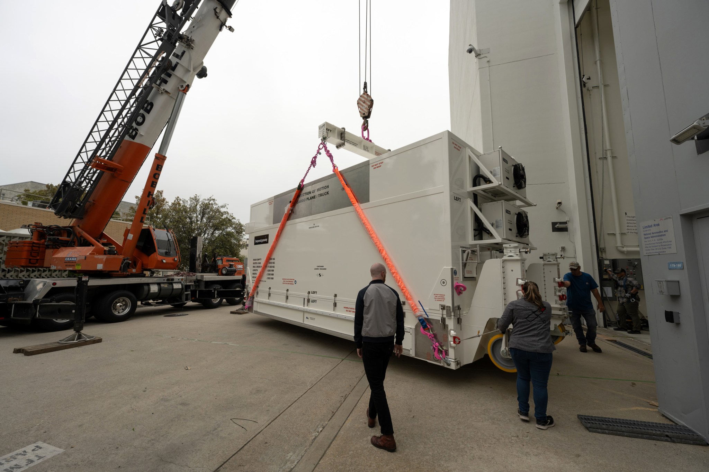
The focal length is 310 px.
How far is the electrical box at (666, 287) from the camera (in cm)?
296.1
